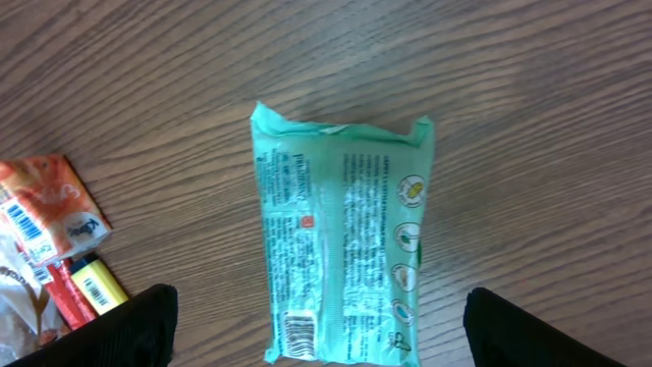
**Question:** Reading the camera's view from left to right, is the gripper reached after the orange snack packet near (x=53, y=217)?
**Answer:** yes

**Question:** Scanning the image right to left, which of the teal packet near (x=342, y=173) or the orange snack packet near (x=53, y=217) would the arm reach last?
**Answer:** the orange snack packet

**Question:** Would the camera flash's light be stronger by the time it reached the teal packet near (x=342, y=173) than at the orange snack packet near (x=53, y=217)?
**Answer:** yes

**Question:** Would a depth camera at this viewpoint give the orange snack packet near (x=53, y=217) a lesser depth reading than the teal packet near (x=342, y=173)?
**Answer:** no

